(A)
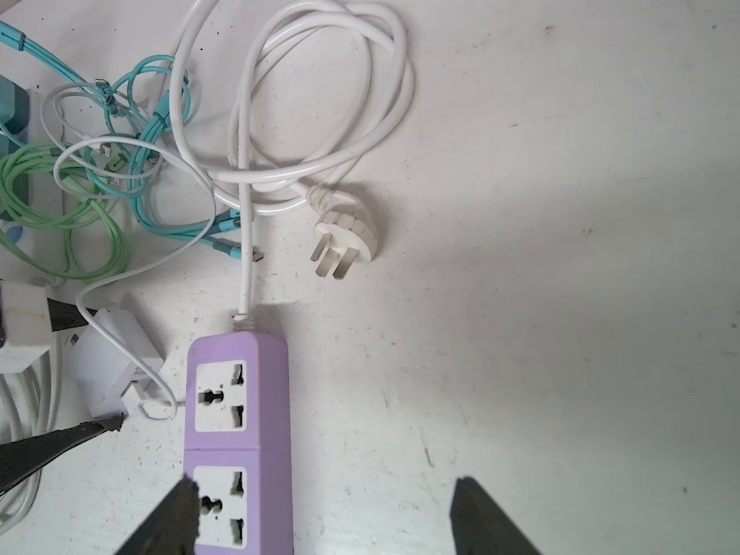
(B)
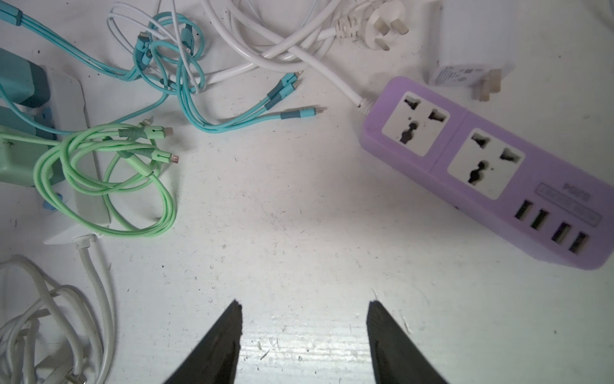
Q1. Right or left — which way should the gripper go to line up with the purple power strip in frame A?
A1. Left.

